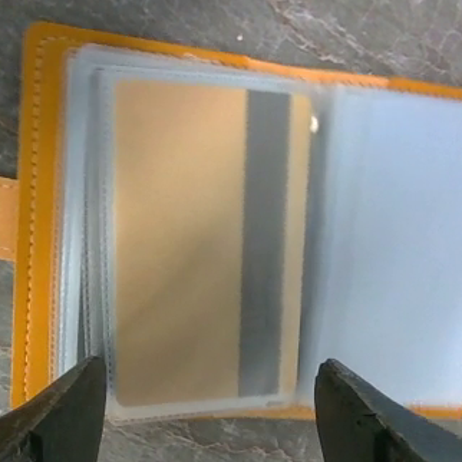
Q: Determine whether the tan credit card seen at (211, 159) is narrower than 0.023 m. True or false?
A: false
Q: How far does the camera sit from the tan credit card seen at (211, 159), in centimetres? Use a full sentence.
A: Along the camera's viewing axis, the tan credit card seen at (211, 159) is 15.0 cm out.
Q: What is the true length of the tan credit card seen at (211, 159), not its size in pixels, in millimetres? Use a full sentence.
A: The longest side of the tan credit card seen at (211, 159) is approximately 86 mm.
